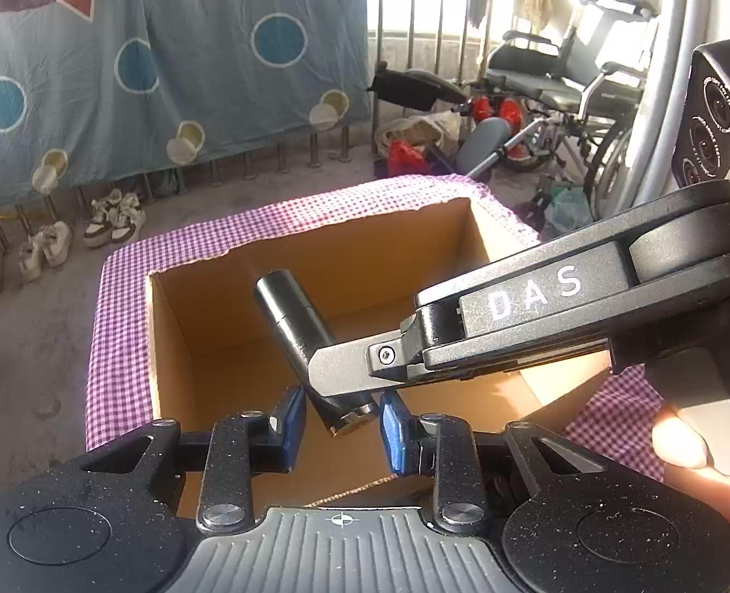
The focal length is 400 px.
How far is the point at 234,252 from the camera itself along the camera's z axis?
11.67 inches

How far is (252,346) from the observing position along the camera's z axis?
1.151 ft

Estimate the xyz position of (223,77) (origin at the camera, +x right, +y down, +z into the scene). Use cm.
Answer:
(-48.1, -76.0, 119.4)

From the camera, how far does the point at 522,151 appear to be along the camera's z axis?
1.61m

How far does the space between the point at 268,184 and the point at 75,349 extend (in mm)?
930

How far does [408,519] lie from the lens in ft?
0.20

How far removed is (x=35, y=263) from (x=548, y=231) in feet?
5.78

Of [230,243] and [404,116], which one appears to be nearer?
[230,243]

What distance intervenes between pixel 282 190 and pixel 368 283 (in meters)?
1.19

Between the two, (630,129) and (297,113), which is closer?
(630,129)

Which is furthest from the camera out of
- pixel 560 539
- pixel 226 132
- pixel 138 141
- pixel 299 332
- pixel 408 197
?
pixel 226 132

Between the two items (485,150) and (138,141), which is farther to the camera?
(138,141)

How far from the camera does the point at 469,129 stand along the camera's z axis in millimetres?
1379

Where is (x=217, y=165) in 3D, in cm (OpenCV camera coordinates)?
(-56.7, -51.3, 144.5)

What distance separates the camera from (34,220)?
46.55 inches

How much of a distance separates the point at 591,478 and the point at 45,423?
105.4 cm

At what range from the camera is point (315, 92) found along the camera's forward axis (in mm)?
1372

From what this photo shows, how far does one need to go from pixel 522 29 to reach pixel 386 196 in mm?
1638

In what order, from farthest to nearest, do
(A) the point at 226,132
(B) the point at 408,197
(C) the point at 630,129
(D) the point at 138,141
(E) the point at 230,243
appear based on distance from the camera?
1. (A) the point at 226,132
2. (D) the point at 138,141
3. (C) the point at 630,129
4. (B) the point at 408,197
5. (E) the point at 230,243

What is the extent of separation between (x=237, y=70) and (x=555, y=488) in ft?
4.85

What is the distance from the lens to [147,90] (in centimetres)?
109.6

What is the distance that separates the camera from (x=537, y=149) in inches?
40.73

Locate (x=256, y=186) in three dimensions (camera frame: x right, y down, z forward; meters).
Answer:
(-0.413, -0.421, 1.474)
